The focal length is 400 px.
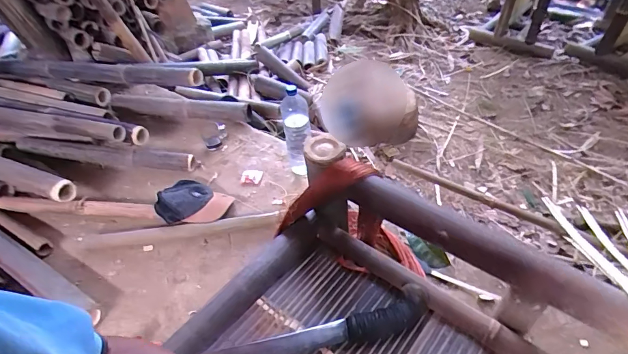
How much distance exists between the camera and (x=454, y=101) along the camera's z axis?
198.1 cm

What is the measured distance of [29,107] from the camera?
141.4cm

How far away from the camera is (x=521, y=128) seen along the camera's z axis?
1.797m

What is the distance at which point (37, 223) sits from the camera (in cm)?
124.5

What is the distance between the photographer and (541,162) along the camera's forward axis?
164.0 centimetres

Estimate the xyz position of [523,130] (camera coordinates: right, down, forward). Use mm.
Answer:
(952, -212, 1793)

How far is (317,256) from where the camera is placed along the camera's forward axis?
2.355 feet

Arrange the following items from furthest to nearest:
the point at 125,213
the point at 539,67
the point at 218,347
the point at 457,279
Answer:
the point at 539,67 → the point at 125,213 → the point at 457,279 → the point at 218,347

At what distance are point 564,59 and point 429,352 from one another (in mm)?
2208

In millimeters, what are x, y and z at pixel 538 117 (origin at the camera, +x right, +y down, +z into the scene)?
(1055, -278, 1861)

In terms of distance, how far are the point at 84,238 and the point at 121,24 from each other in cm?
97.0

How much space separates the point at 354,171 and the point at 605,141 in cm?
155.9

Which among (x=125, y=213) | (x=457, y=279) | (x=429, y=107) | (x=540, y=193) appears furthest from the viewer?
(x=429, y=107)

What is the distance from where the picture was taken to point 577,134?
5.650 feet

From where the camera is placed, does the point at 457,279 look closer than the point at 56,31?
Yes

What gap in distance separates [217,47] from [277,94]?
0.640 meters

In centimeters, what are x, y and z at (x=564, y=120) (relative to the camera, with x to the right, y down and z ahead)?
(114.7, -25.8, 181.3)

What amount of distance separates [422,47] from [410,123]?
2.460ft

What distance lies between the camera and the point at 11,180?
1199mm

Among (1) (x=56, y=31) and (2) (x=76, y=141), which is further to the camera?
(1) (x=56, y=31)

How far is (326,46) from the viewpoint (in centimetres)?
242.7

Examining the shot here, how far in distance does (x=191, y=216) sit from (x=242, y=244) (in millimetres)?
170

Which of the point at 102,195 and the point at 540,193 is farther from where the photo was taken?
the point at 540,193
